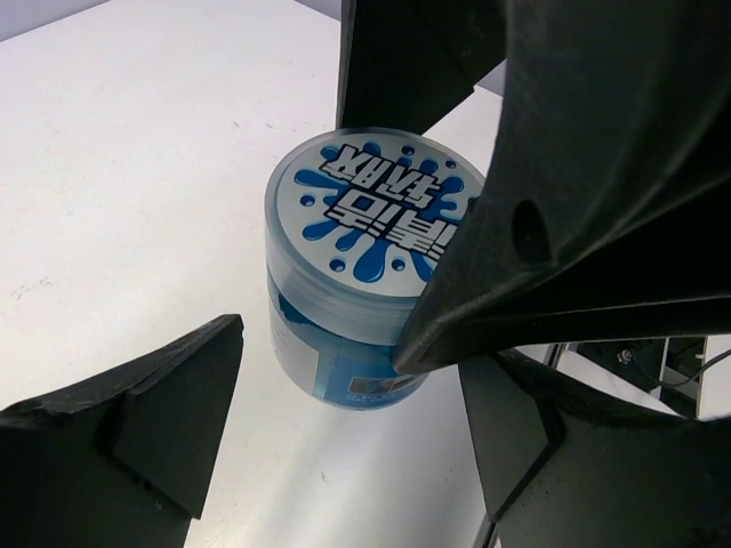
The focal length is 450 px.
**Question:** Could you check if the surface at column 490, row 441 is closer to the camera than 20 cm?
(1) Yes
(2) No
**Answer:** 1

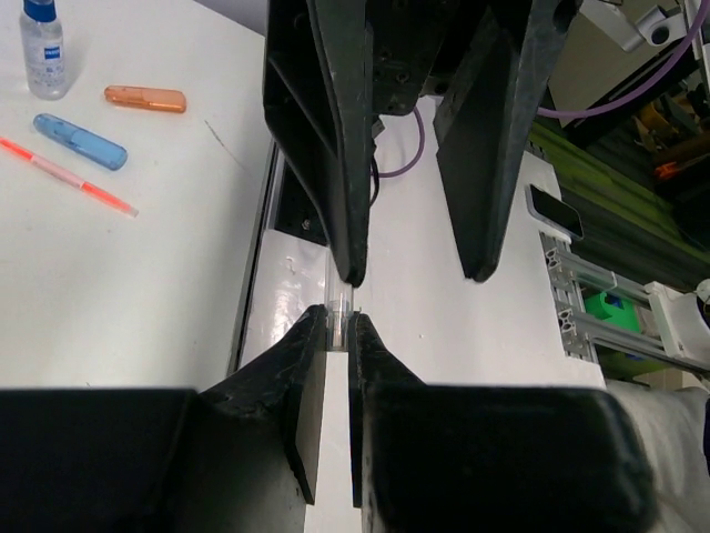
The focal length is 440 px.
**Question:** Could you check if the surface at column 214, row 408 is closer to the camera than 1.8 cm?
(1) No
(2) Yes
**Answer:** 1

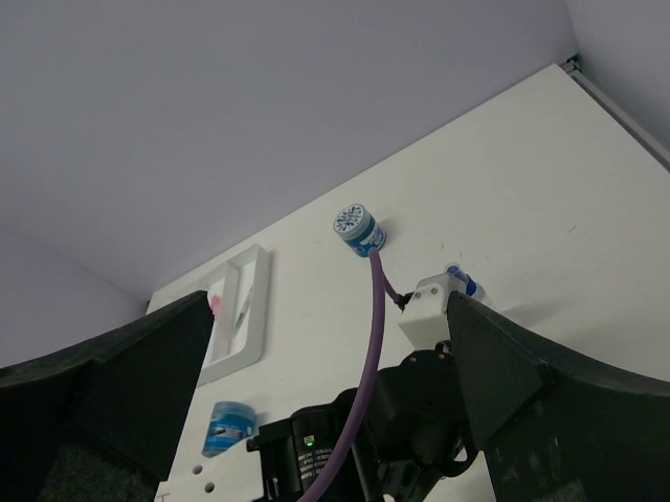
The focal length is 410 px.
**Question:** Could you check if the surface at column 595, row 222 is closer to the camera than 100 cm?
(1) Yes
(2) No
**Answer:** 1

